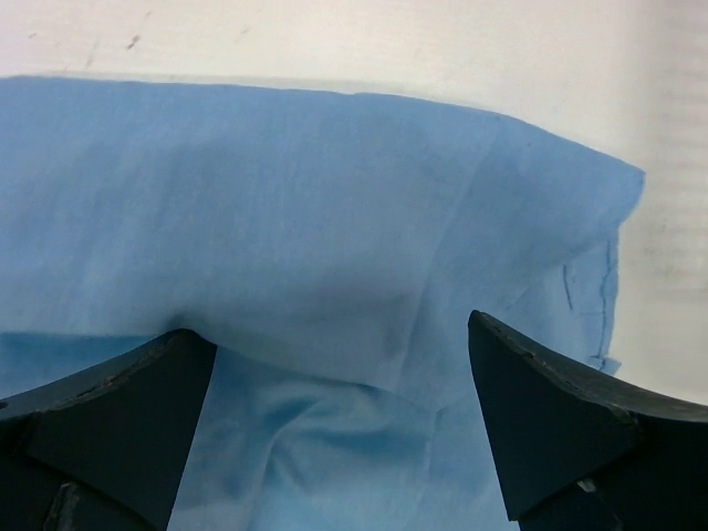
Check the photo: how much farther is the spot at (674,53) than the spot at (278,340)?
4 cm
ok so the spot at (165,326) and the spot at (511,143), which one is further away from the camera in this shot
The spot at (511,143)
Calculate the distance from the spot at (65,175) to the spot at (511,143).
18 cm
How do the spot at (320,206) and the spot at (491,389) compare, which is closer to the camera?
The spot at (491,389)
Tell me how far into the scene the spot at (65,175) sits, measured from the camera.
16 cm
